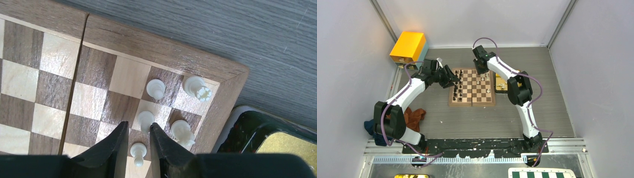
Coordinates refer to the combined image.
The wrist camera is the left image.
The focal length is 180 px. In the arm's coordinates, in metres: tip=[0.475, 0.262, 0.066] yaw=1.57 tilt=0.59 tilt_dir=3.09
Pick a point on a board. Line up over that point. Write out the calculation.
Board: pixel (91, 101)
Where the gripper would land: (137, 117)
Offset right in the picture ≈ -0.041 m
Offset up in the picture ≈ 0.016 m
Picture right, in the arm's axes = (cos(yaw), sin(yaw)) = (cos(1.57), sin(1.57)) = (0.001, 1.000)
Picture up, in the arm's axes = (-sin(yaw), cos(yaw)) = (-1.000, 0.001)
Move = offset right × picture right + offset up × picture up = -0.041 × (0.001, 1.000) + 0.016 × (-1.000, 0.001) = (-0.016, -0.041) m
Goal = tip + move = (0.475, 0.262) + (-0.016, -0.041) = (0.459, 0.221) m
Distance to move = √((-0.016)² + (-0.041)²) = 0.044 m
Already lined up (within 0.02 m)? 0.044 ≥ 0.02, so no
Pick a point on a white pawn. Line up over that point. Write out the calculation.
White pawn: pixel (138, 153)
Where the gripper would land: (137, 117)
Offset right in the picture ≈ 0.000 m
Offset up in the picture ≈ -0.034 m
Picture right, in the arm's axes = (cos(yaw), sin(yaw)) = (cos(1.57), sin(1.57)) = (0.001, 1.000)
Picture up, in the arm's axes = (-sin(yaw), cos(yaw)) = (-1.000, 0.001)
Move = offset right × picture right + offset up × picture up = 0.000 × (0.001, 1.000) + (-0.034) × (-1.000, 0.001) = (0.034, 0.000) m
Goal = tip + move = (0.475, 0.262) + (0.034, 0.000) = (0.509, 0.262) m
Distance to move = √(0.034² + 0.000²) = 0.034 m
Already lined up (within 0.02 m)? 0.034 ≥ 0.02, so no
